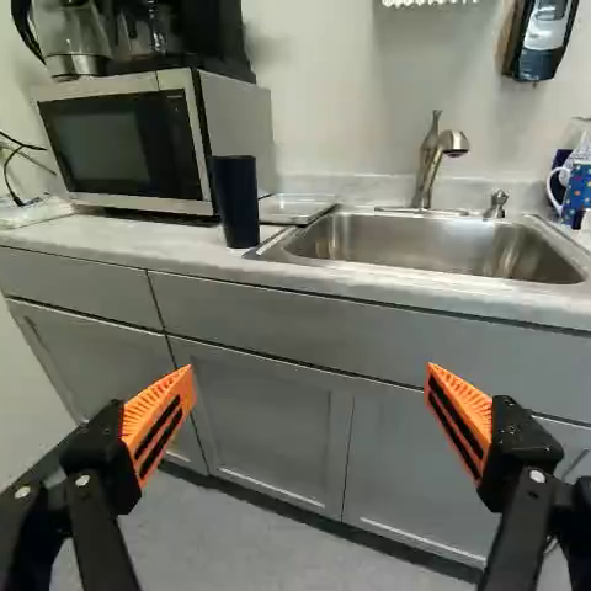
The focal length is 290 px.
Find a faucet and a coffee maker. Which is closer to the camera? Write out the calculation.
Faucet: at (452, 142), depth: about 60.6 cm
Coffee maker: at (83, 37), depth: about 69.7 cm
Compare the depths: 60.6 < 69.7
Closer: faucet
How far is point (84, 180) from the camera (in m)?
0.805
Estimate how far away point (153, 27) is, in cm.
67.3
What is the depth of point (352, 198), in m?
0.986
